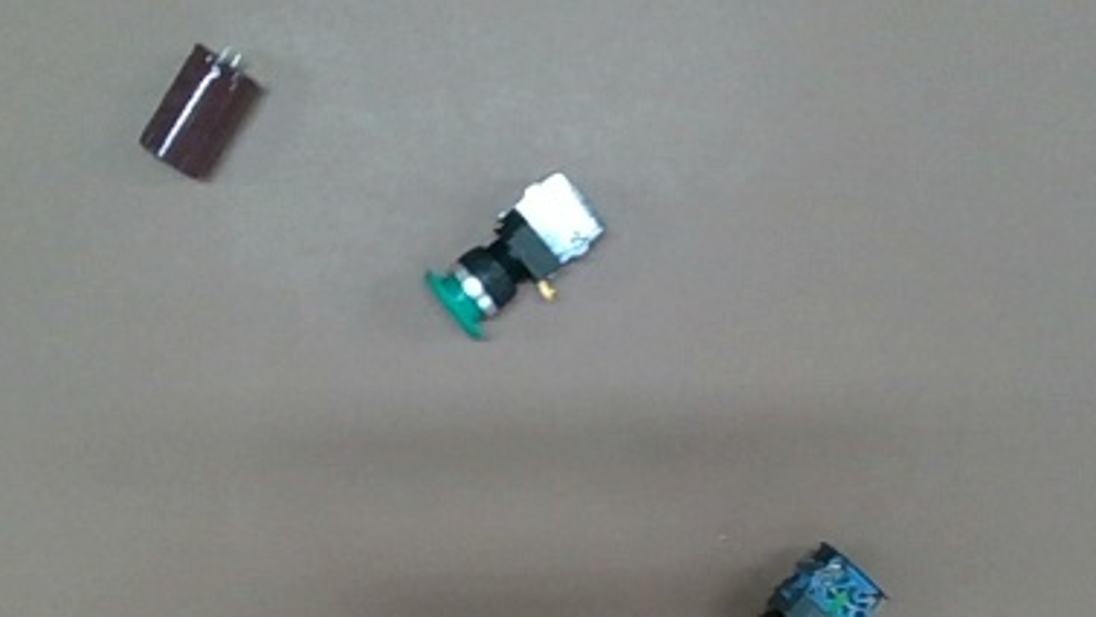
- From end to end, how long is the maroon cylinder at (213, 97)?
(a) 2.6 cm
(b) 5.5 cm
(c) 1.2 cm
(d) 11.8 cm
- (b) 5.5 cm
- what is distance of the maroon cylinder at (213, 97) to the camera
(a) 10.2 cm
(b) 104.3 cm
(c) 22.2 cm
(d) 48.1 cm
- (d) 48.1 cm
